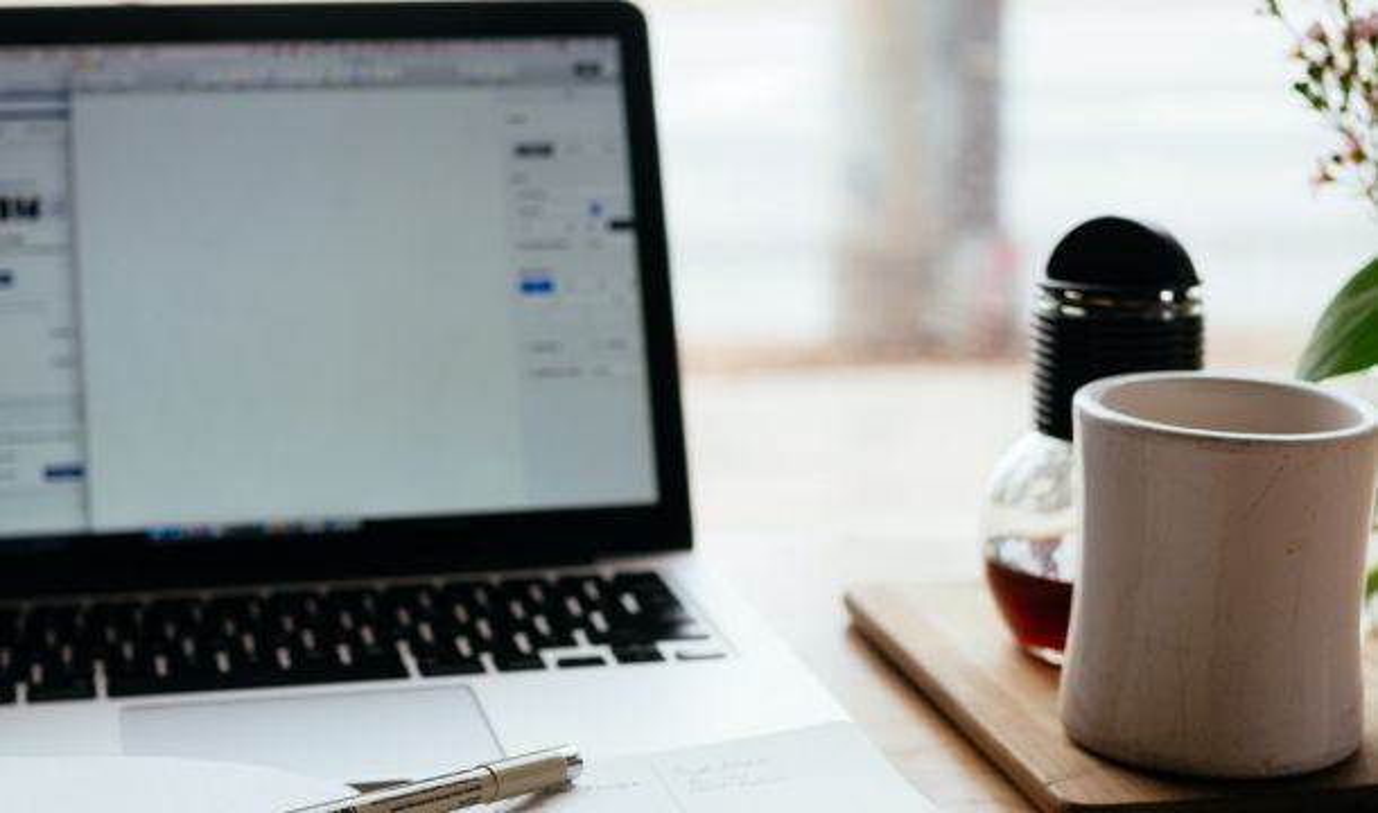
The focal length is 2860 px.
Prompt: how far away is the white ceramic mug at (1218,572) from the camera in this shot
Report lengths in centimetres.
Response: 75.5 centimetres

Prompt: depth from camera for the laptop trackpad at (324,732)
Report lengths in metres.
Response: 0.812 metres

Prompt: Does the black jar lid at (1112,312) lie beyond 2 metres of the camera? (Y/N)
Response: N

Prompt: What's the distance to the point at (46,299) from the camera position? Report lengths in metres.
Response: 0.935 metres

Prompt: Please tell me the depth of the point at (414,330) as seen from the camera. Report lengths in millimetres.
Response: 956 millimetres

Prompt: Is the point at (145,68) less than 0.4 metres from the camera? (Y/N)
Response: N

